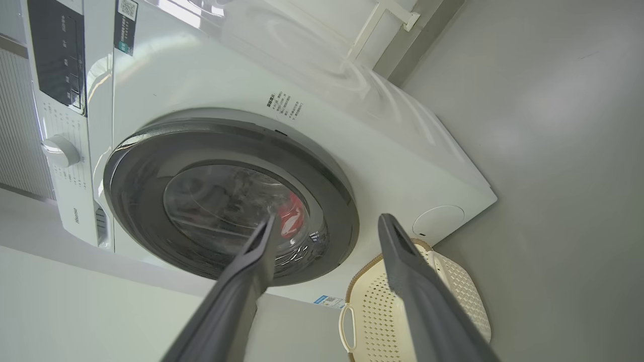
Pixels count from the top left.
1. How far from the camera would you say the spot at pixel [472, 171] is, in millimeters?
Around 496 mm.
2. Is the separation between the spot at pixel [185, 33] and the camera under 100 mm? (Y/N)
N.
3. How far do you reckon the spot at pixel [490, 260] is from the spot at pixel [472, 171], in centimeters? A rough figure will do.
Straight line: 18 cm.
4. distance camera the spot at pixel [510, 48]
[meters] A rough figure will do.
0.62 m, roughly.
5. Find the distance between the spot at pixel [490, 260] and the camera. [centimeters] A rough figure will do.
The spot at pixel [490, 260] sits about 47 cm away.
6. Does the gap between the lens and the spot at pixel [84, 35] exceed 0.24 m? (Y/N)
Y.
